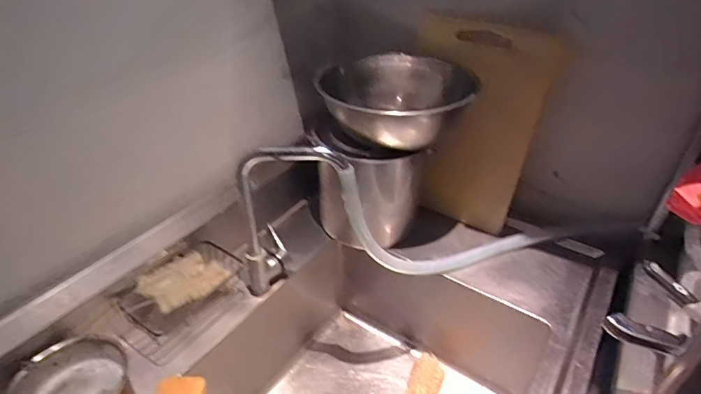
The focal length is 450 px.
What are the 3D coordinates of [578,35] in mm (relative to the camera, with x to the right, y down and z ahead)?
(511, -362, 999)

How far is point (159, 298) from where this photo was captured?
31.43 inches

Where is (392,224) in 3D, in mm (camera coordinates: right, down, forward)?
(103, 68, 1092)

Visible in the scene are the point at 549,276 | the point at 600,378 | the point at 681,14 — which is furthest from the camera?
the point at 600,378

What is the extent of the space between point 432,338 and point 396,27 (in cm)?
82.4

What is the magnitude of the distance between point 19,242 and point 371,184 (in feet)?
2.150

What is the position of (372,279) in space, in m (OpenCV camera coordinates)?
(0.056, 0.211, 1.138)

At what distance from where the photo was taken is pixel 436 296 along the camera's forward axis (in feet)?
3.412

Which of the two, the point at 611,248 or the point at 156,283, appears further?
the point at 611,248

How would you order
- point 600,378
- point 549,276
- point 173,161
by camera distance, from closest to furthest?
point 173,161
point 549,276
point 600,378

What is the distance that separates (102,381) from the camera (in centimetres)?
70.2

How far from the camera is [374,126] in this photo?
0.891m

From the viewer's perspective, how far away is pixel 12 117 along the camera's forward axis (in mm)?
722

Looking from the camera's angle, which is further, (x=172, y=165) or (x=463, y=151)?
(x=463, y=151)

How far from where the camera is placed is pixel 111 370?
0.716 meters

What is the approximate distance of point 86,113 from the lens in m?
0.795

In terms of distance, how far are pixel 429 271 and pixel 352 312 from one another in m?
0.366

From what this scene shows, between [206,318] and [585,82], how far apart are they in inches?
41.71

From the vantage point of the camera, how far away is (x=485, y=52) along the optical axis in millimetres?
1071

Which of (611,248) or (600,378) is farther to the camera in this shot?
(600,378)

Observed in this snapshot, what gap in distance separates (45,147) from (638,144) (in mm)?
1369

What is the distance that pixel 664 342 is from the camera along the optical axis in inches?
23.19

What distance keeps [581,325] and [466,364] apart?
13.36 inches
